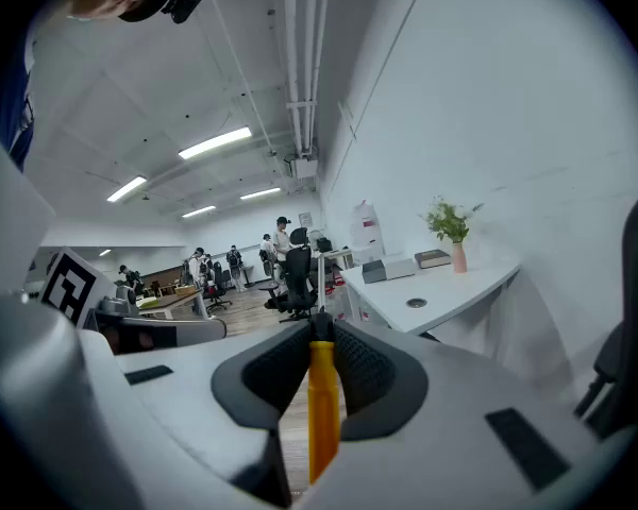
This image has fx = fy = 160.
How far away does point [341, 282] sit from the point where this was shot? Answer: 1.96 metres
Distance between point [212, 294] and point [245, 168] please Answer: 3.46 metres
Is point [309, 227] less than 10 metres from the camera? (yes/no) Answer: yes
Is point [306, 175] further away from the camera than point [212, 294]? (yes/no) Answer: yes
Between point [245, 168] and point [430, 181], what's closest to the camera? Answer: point [430, 181]
